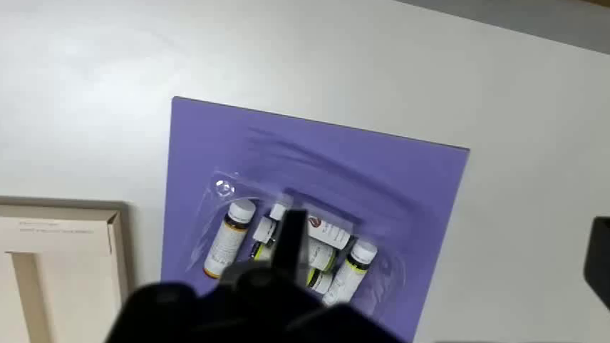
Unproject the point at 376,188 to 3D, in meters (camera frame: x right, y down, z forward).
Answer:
(0.067, 0.016, 0.483)

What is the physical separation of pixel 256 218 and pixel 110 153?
0.14 m

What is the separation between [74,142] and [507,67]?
1.259 ft

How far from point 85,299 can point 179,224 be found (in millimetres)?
131

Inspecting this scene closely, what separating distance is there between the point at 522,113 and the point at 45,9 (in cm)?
40.5

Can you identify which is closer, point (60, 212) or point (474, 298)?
point (60, 212)

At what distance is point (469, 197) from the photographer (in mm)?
486

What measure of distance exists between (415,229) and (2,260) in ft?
1.30

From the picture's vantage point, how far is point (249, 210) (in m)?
0.47

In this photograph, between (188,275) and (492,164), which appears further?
(188,275)

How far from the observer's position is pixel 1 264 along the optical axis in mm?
531

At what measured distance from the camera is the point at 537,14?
0.43 m

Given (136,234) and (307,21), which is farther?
(136,234)

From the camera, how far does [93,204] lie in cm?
50.4

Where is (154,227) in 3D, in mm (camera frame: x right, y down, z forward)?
(-142, 54, 511)

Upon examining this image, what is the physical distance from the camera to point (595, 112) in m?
0.45

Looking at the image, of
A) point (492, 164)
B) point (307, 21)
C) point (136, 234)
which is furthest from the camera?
point (136, 234)

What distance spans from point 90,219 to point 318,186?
0.20 meters

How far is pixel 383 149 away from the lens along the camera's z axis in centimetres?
46.9

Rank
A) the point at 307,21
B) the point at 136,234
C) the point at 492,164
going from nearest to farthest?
the point at 307,21 → the point at 492,164 → the point at 136,234

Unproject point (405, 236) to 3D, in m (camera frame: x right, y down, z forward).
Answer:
(0.098, 0.063, 0.501)

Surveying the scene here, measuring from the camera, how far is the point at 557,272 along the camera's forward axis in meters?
0.51

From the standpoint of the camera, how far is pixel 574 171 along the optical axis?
0.47 metres
